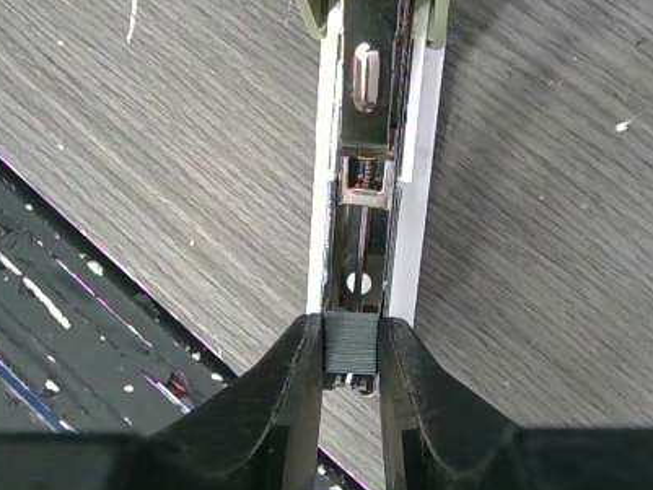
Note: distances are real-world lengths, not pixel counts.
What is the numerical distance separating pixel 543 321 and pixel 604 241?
27 millimetres

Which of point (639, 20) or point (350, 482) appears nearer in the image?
point (639, 20)

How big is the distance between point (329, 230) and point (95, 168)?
10.0 cm

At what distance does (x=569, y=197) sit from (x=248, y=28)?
10.1cm

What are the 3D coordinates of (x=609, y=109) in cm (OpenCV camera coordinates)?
(7.0, -3.3, 15.5)

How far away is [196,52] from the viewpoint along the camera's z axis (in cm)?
19.1

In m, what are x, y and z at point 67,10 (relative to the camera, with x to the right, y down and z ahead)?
(-0.081, -0.073, 0.204)

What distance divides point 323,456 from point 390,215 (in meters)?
0.091

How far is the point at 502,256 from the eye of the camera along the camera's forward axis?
0.557 feet

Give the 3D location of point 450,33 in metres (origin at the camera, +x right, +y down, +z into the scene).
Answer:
(0.032, -0.055, 0.165)

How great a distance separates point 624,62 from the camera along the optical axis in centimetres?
15.2

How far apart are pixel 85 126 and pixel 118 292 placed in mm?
55

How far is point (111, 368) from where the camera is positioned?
0.726ft

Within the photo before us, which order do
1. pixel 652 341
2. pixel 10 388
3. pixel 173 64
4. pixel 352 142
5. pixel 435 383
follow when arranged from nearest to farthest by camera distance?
pixel 435 383, pixel 352 142, pixel 652 341, pixel 173 64, pixel 10 388

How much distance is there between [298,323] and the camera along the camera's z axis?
5.49 inches

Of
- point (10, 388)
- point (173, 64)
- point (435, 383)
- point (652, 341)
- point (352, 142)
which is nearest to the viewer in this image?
point (435, 383)

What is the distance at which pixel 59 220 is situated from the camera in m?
0.219

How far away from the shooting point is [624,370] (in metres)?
0.163

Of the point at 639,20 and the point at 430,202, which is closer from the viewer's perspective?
the point at 639,20

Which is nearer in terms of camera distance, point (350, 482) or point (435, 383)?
point (435, 383)

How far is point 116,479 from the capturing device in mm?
37

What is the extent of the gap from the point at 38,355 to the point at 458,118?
16.8 cm

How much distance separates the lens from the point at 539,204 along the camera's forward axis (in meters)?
0.164
